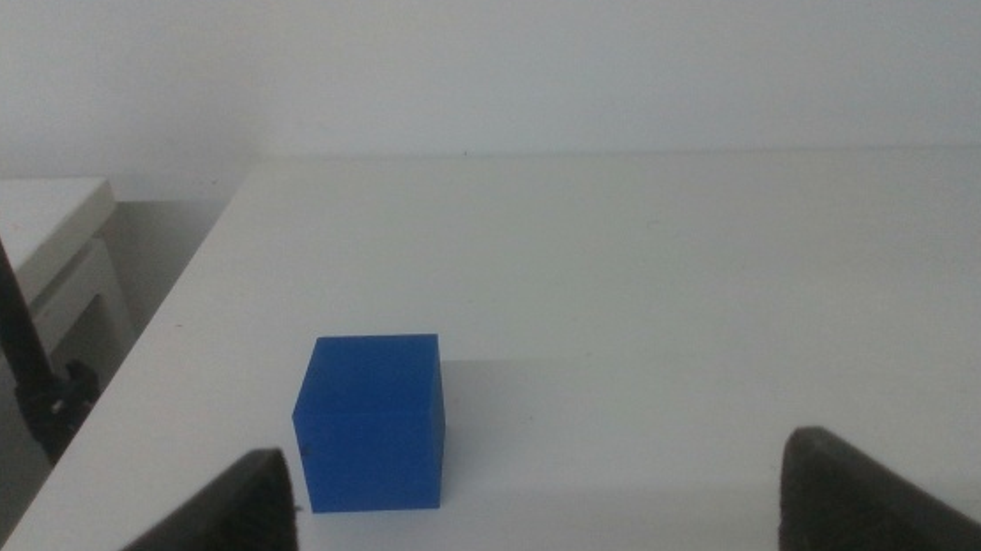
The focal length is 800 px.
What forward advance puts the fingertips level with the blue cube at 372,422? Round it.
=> ~16 centimetres
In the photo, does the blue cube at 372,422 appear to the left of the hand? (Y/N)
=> Y
